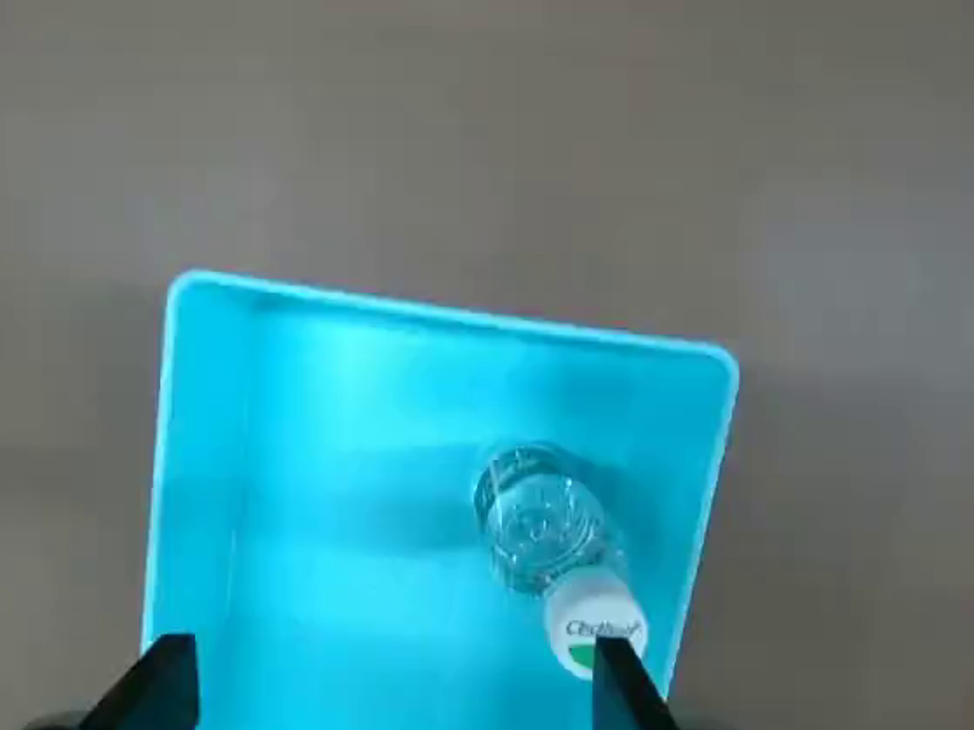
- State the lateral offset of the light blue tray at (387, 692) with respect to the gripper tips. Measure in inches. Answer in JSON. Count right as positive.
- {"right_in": -1.0}
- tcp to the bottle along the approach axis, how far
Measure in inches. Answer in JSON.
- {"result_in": 5.4}
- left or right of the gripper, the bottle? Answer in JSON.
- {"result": "right"}
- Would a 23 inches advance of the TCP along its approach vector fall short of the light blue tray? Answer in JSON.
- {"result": false}
